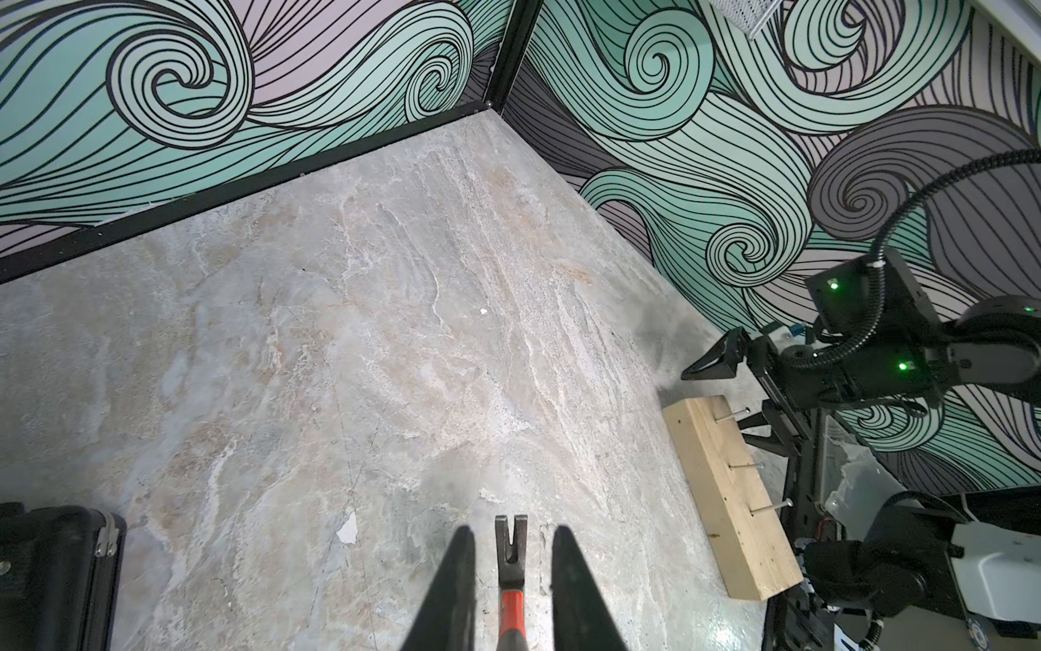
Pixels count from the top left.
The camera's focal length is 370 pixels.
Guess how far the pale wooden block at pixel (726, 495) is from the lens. Approximately 41.6 centimetres.
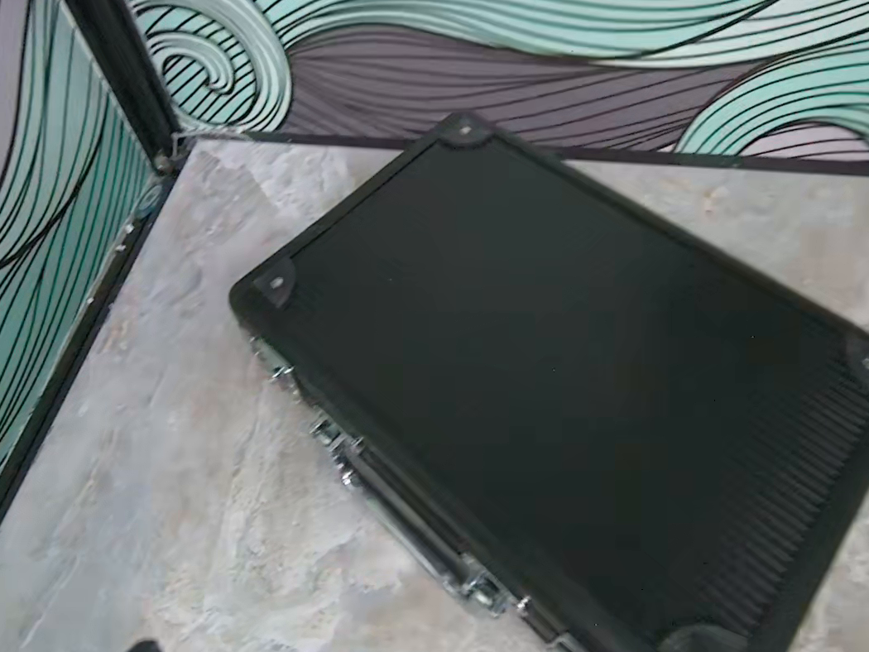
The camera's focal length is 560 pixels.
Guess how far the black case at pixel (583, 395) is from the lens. Approximately 27.6 centimetres.
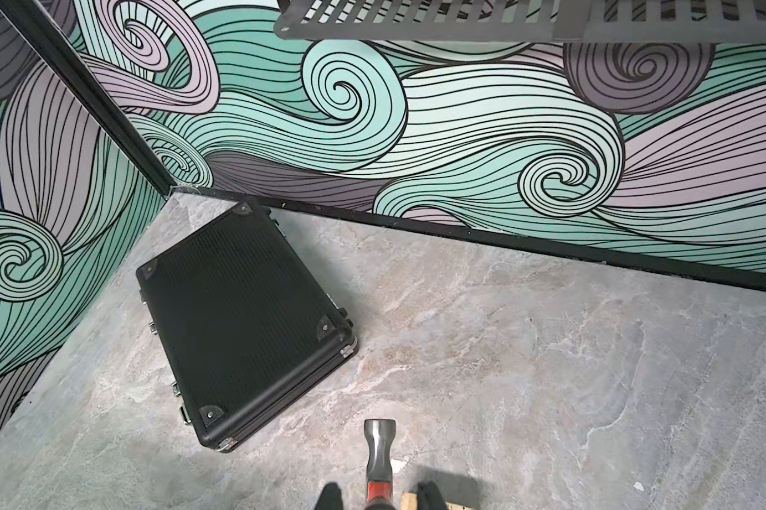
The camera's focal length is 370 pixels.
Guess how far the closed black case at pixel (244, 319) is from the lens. Approximately 48.6 centimetres.
